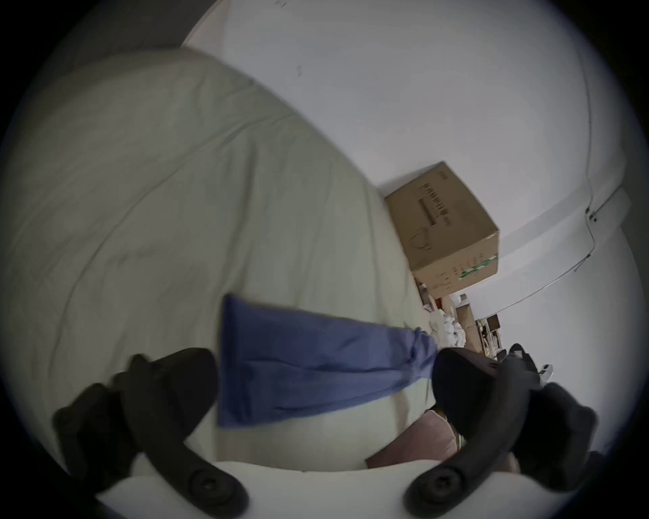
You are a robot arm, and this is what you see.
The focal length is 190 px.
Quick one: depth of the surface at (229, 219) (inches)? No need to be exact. about 9 inches
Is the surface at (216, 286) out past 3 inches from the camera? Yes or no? yes
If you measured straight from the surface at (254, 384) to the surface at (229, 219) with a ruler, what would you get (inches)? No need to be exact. about 7 inches
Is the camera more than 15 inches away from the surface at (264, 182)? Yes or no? no
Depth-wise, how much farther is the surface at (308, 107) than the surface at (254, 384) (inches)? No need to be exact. about 23 inches
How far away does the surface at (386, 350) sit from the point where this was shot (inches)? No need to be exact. about 14 inches
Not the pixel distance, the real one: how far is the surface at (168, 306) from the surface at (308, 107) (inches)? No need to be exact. about 39 inches
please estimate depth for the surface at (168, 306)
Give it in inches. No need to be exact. about 5 inches
